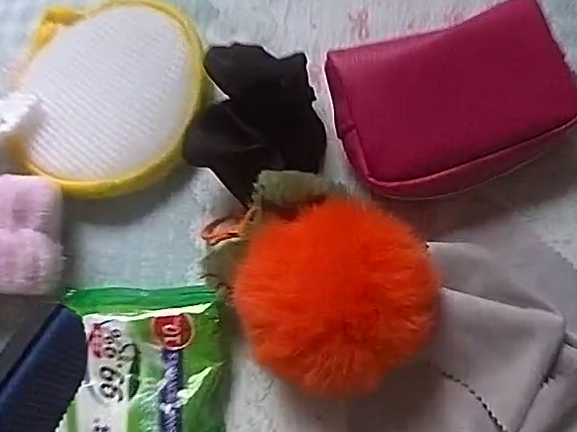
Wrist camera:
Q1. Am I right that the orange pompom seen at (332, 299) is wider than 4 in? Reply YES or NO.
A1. NO

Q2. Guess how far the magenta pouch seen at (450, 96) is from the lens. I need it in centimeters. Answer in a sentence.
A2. Looking through the camera, the magenta pouch seen at (450, 96) is about 23 cm away.

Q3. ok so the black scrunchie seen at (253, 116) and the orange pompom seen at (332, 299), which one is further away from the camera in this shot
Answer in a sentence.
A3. Comparing the black scrunchie seen at (253, 116) with the orange pompom seen at (332, 299), the object at greater depth is the black scrunchie.

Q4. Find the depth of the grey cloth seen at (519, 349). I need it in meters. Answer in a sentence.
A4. The distance from the camera to the grey cloth seen at (519, 349) is 0.22 m.

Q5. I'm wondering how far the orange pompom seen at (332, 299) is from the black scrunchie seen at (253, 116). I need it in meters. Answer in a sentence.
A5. A straight line from the black scrunchie seen at (253, 116) to the orange pompom seen at (332, 299) would be 0.09 m long.

